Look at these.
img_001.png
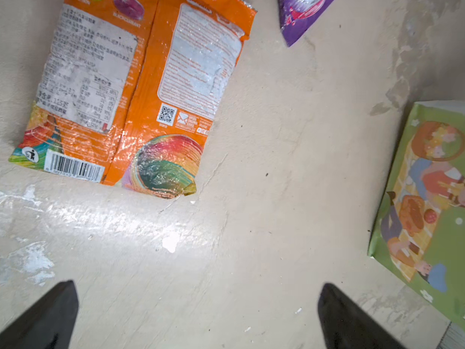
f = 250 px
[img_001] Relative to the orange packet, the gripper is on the right.
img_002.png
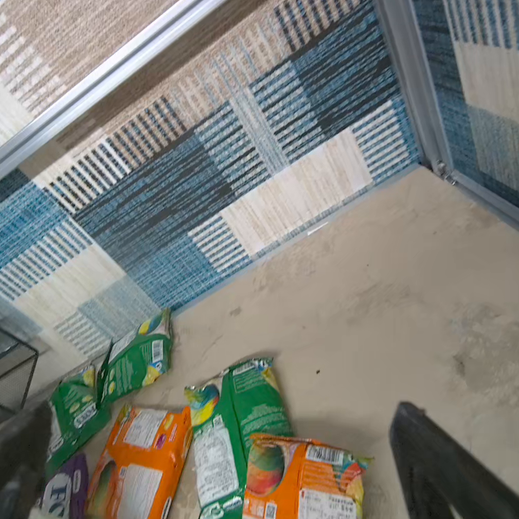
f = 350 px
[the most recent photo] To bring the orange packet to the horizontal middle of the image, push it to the right.
